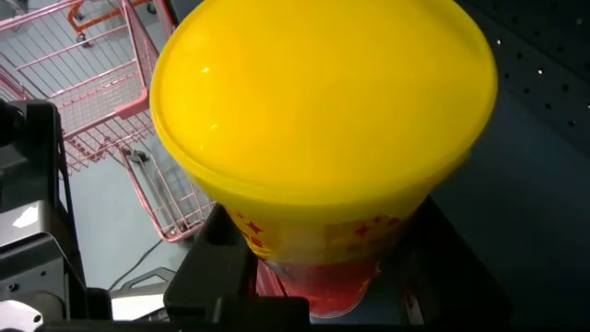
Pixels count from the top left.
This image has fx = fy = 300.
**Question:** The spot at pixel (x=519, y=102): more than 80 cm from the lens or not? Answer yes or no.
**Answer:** no

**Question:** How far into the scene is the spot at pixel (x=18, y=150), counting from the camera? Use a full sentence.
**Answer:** The distance from the camera to the spot at pixel (x=18, y=150) is 46.5 cm.

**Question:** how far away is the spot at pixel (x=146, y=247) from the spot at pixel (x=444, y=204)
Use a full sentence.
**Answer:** The Euclidean distance from the spot at pixel (x=444, y=204) to the spot at pixel (x=146, y=247) measures 120.2 cm.

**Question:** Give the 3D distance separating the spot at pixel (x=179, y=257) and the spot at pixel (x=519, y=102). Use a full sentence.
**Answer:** The estimated distance from the spot at pixel (x=519, y=102) to the spot at pixel (x=179, y=257) is 114.6 cm.

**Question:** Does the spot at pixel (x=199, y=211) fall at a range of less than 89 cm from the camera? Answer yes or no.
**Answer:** no

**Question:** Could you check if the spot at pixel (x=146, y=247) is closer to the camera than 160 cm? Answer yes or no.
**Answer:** yes

